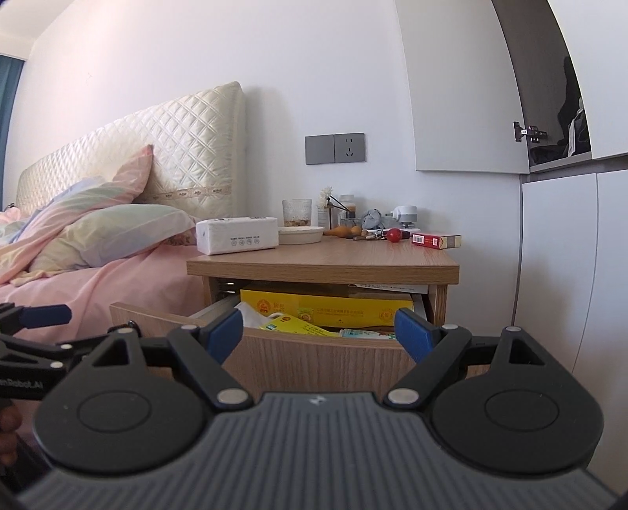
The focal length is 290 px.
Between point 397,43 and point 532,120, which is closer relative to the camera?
point 532,120

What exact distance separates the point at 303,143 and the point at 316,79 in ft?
0.694

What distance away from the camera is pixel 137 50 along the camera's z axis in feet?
3.013

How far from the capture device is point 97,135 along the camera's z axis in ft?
2.867

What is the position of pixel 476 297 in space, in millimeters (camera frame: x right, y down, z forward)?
(467, 161, 761)

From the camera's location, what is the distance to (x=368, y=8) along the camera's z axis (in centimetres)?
71.3

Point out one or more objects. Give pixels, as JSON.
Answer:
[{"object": "smaller yellow packet", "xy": [294, 326]}, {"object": "pale green-and-white packet", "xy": [365, 334]}]

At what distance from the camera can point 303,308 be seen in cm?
44.0

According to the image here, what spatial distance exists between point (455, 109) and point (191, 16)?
42.43 inches

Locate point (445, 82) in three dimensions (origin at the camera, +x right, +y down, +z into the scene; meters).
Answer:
(0.361, -0.454, 0.681)

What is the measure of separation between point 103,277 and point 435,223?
0.787 meters

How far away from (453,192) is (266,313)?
1.969 feet

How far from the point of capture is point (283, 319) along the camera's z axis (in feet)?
1.254

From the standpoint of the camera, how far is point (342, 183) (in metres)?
0.811

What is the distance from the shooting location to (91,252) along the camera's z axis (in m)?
0.429

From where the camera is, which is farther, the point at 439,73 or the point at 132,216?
the point at 439,73

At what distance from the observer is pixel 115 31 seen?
94.7 centimetres

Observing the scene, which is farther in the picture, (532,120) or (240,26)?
(240,26)
